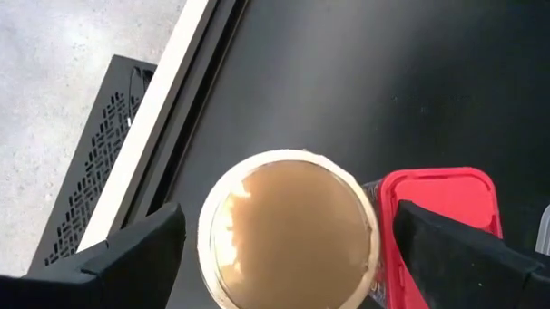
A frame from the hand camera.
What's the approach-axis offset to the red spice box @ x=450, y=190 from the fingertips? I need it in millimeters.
14 millimeters
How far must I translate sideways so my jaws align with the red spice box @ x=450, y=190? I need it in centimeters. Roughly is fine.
7 centimeters right
